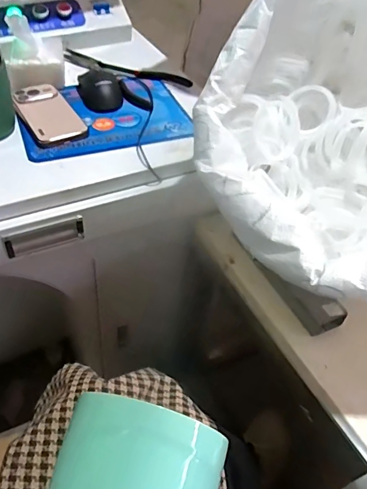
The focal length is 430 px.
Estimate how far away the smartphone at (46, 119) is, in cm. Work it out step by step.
Opposite edges: (28, 87), (66, 141)
Actual size across the line of sight ~ 10.1 cm
Size in the image = sqrt((66 - 28)**2 + (141 - 87)**2) = 66 px
Distance from the camera = focal length * actual size / size in the image = 430 * 10.1 / 66 = 65.8 cm
